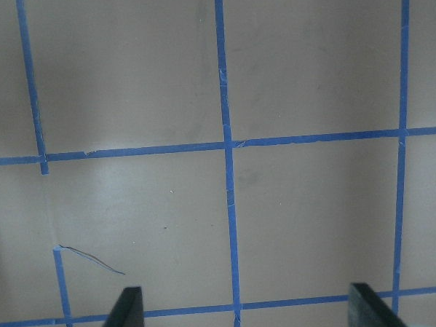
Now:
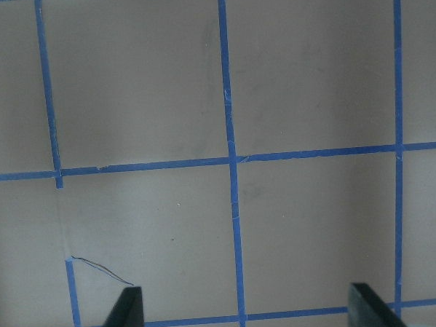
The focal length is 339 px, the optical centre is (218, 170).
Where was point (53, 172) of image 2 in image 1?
[37, 158]
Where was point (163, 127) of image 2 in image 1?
[154, 109]
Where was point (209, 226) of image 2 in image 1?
[203, 214]
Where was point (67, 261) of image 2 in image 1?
[55, 250]
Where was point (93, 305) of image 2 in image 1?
[83, 295]
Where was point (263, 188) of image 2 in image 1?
[260, 174]
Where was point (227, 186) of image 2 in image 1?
[222, 172]
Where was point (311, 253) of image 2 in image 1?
[308, 241]
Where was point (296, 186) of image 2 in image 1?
[294, 172]
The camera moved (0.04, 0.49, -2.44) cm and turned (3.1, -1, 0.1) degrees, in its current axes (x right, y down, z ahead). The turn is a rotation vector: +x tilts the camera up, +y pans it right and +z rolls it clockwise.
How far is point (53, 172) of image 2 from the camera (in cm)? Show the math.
Same point in image 1: (37, 158)
Lens distortion: small
Without the rotation = (37, 158) rotated by (-3.1, 1, -0.1) degrees = (45, 177)
Disparity in x = 45 - 53 = -8 px, too small to triangulate
Estimated depth ≈ 47.5 cm
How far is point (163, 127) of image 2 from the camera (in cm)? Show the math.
Same point in image 1: (154, 109)
Lens distortion: small
Without the rotation = (154, 109) rotated by (-3.1, 1, -0.1) degrees = (161, 128)
Disparity in x = 161 - 163 = -2 px, too small to triangulate
Estimated depth ≈ 47.0 cm
